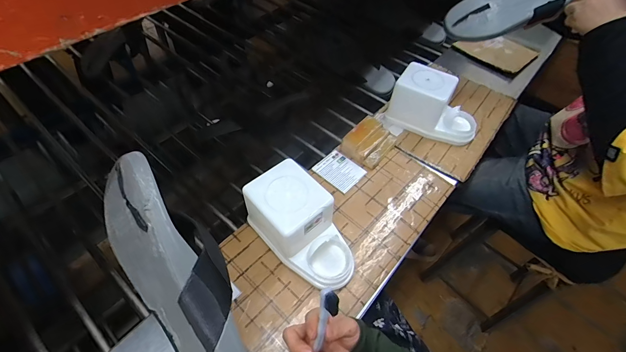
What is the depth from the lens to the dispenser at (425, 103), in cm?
66.4
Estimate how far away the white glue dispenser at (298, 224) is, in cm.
47.4
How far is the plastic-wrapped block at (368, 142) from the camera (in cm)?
63.8
